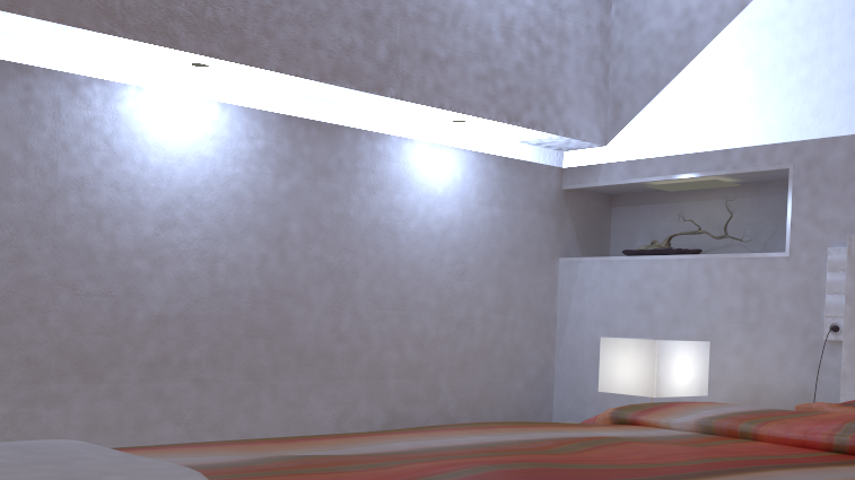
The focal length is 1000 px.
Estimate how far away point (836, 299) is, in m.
3.06
